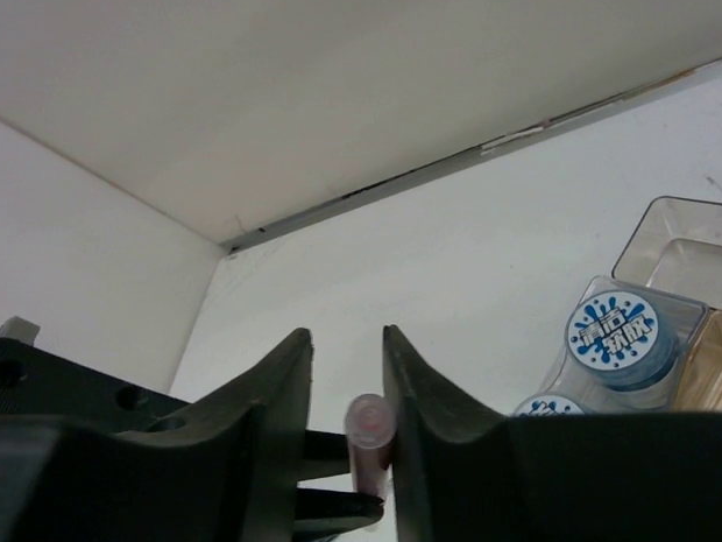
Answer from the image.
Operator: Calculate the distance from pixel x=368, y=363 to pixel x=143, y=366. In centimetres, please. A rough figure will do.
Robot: About 49 cm, straight-line.
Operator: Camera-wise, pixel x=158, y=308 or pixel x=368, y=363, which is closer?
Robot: Pixel x=368, y=363 is nearer.
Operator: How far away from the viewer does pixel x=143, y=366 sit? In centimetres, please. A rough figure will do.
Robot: Depth: 83 cm.
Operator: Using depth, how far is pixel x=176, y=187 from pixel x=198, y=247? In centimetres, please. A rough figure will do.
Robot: Looks like 16 cm.
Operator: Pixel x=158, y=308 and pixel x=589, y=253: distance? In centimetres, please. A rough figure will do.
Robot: It's about 75 cm.
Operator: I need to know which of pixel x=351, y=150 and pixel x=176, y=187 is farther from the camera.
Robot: Pixel x=176, y=187 is farther.
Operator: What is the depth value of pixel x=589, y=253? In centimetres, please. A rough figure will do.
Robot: 42 cm or so.
